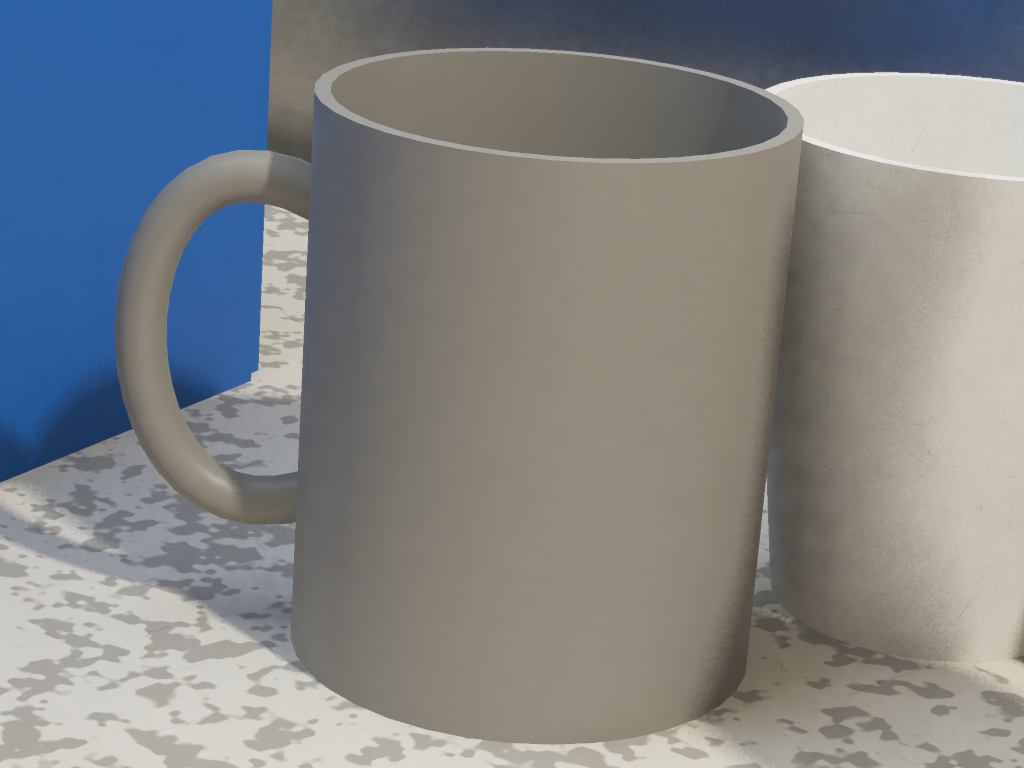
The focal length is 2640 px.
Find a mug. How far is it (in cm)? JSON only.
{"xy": [510, 383], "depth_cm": 46.3}
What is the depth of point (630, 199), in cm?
45.3
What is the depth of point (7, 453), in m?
0.589
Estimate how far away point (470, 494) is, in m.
0.471
